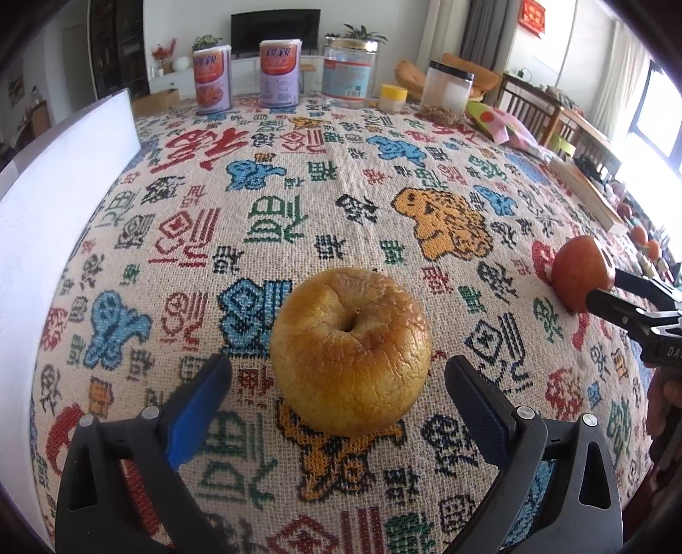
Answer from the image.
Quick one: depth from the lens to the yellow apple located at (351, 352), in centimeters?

8.0 cm

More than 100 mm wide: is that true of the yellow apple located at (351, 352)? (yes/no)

no

